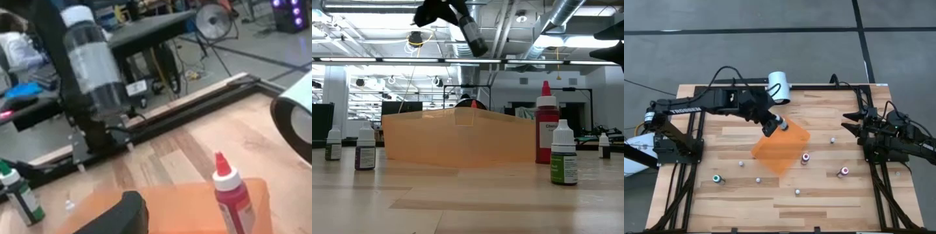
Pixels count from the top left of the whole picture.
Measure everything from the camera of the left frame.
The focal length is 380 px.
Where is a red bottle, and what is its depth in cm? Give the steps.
Pixel: (230, 204)
Edges: (219, 205), (249, 195)
Size in the image = √((249 - 219)² + (205 - 195)²) = 32 px
True size ≈ 3.3 cm
Depth = focal length · true size / size in the image = 380 · 3.3 / 32 = 39.2 cm
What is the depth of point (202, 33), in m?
4.74
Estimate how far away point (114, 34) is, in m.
1.51
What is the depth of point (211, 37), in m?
4.78
